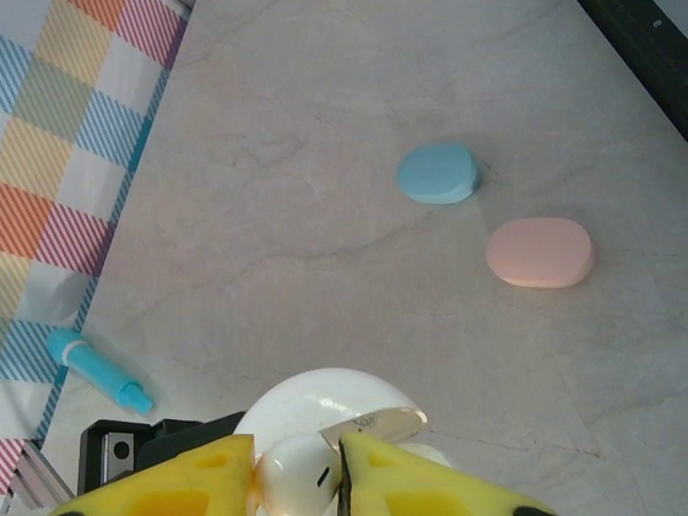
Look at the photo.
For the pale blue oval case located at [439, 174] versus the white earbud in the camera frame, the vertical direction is up.
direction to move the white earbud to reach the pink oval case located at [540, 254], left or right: right
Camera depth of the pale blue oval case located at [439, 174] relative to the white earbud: farther.
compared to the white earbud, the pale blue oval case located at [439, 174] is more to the right in this shot.
